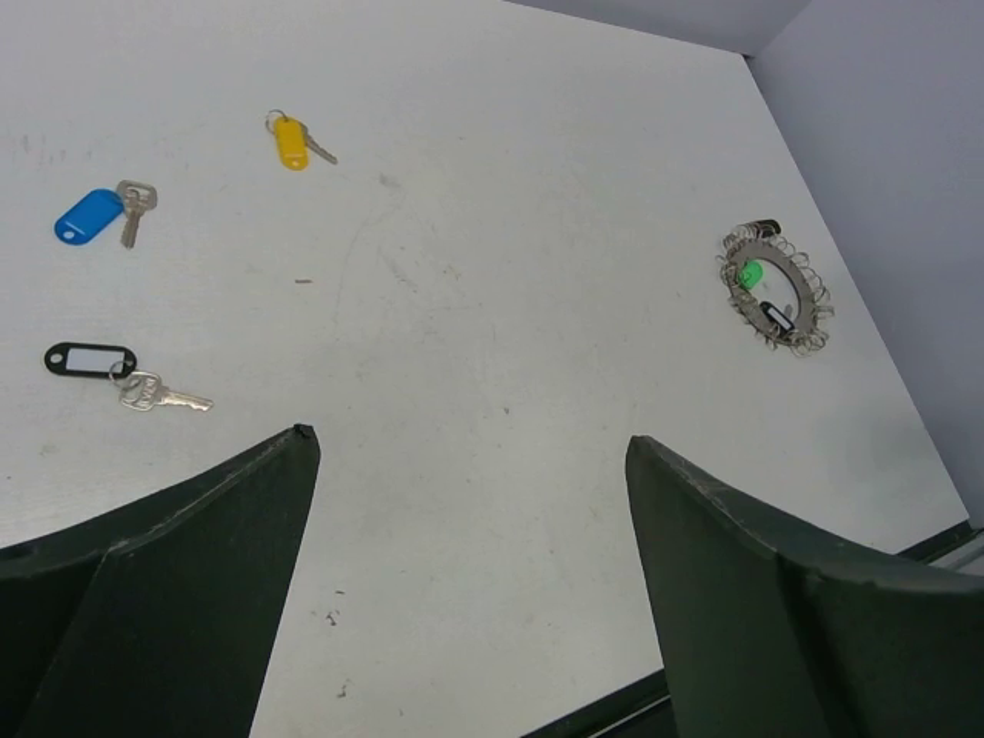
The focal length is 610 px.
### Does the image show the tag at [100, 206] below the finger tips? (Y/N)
N

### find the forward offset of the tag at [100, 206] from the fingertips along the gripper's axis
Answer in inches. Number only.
10.2

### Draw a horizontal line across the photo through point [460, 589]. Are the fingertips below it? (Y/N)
N

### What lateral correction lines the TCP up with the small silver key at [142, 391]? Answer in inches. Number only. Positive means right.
-8.4

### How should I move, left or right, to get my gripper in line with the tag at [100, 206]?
left

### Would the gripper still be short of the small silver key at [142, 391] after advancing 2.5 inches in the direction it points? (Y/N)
Y

